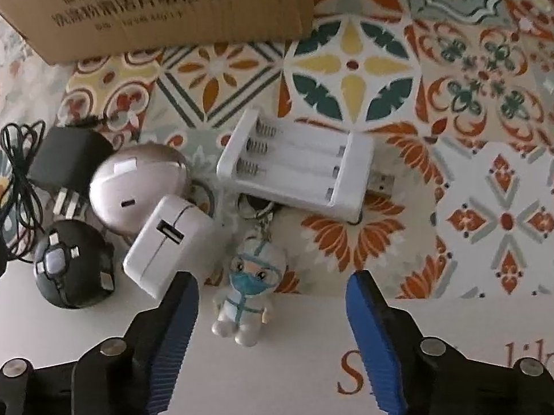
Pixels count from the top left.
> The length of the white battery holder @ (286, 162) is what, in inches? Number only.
3
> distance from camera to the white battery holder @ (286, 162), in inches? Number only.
7
